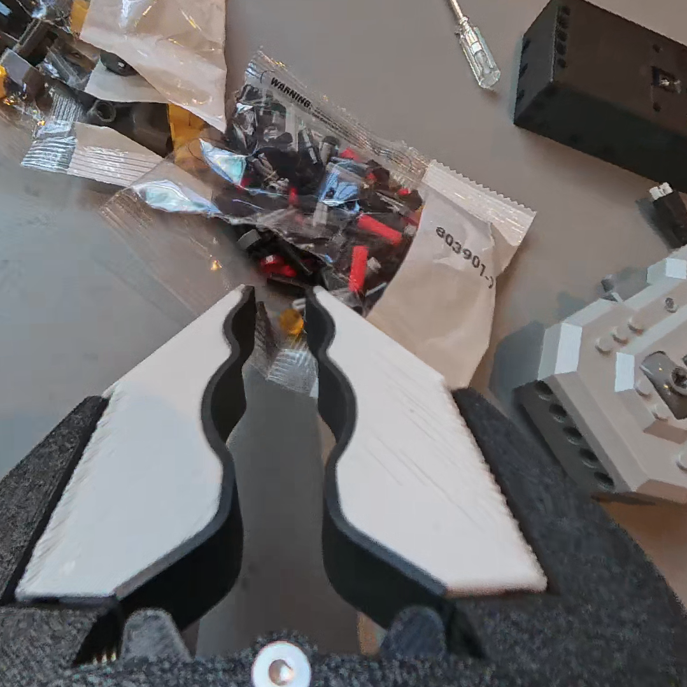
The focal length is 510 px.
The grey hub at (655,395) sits 17 cm from the camera.
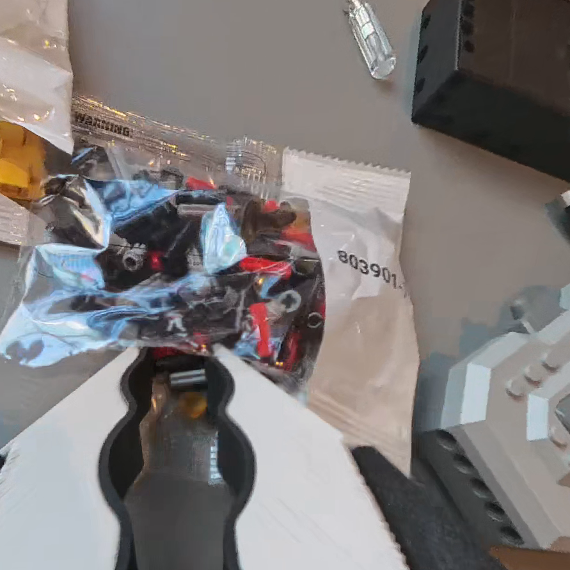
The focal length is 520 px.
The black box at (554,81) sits 23 cm from the camera.
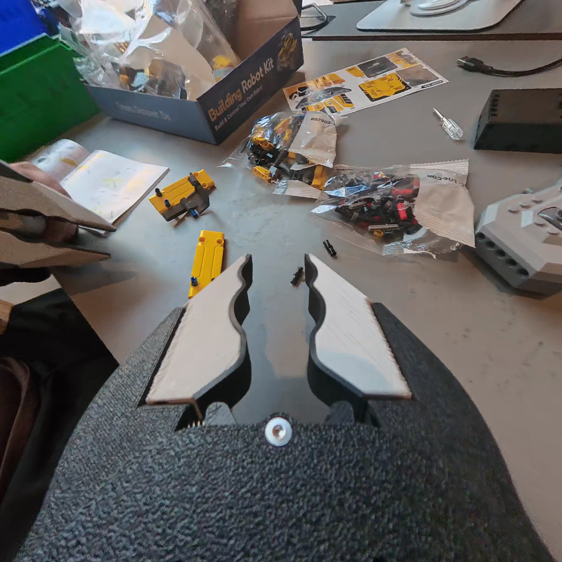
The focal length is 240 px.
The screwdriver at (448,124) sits 24 cm from the camera.
